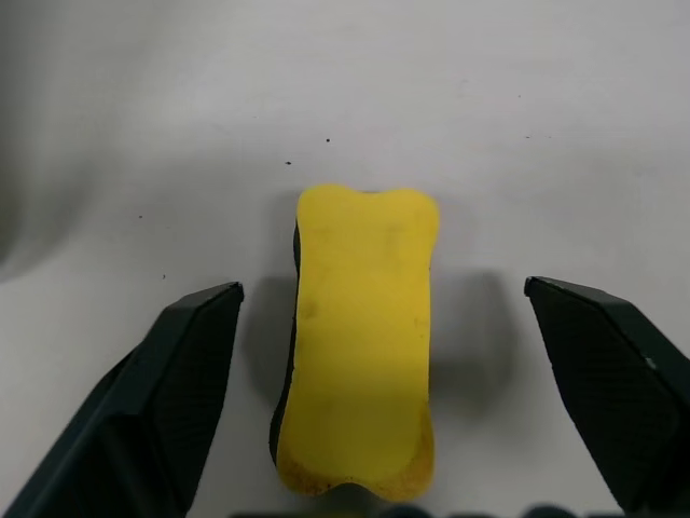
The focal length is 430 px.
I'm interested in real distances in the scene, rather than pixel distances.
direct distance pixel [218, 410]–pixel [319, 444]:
0.021 m
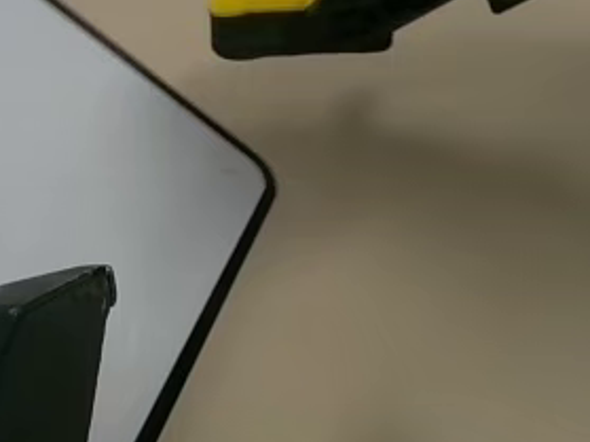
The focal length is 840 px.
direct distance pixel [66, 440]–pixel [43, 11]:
0.187 m
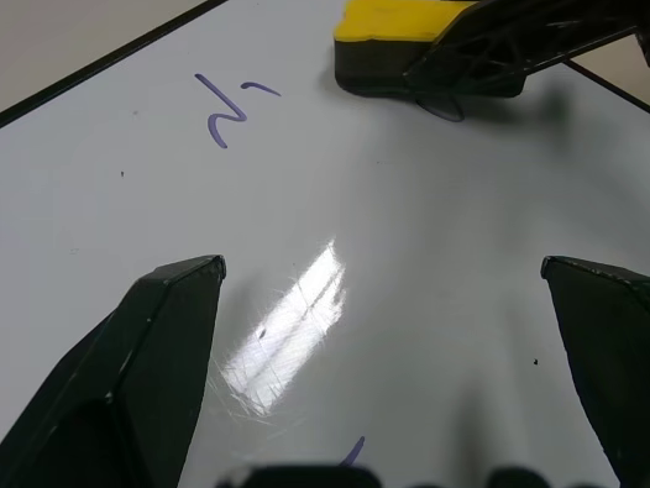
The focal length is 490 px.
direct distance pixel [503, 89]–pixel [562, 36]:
0.029 m
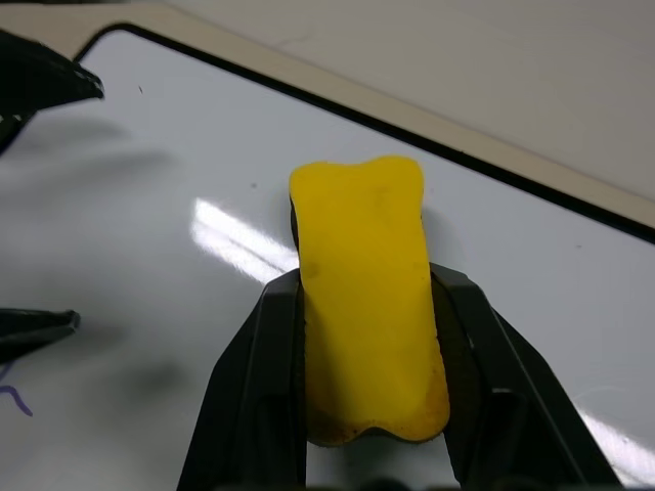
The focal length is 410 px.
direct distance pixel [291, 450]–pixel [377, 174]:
0.068 m
